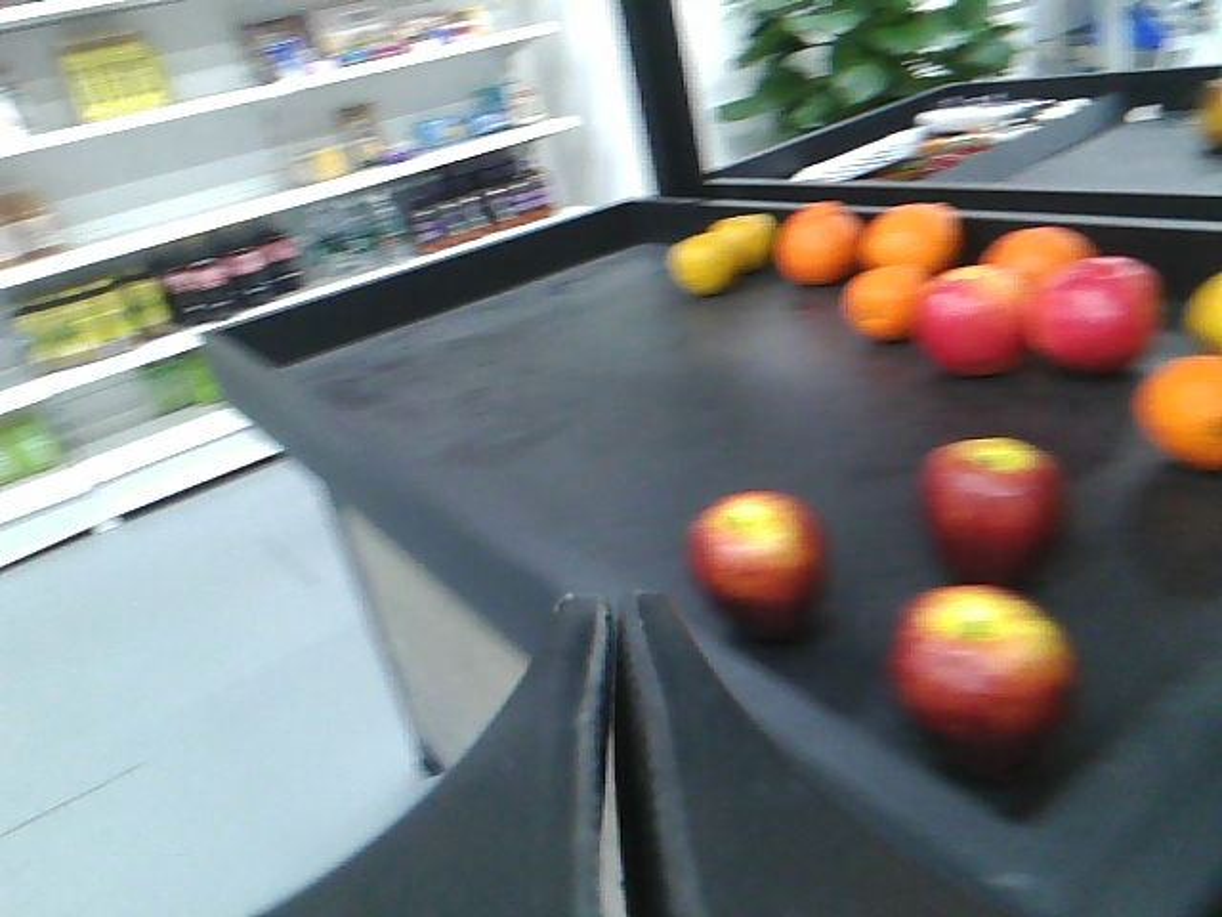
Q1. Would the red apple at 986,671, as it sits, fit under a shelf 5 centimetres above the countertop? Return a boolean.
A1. false

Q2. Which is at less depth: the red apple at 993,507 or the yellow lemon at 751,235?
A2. the red apple

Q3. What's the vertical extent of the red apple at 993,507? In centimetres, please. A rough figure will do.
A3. 9 centimetres

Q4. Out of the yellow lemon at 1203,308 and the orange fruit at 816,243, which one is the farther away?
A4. the orange fruit

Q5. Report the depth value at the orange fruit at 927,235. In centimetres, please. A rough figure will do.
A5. 103 centimetres

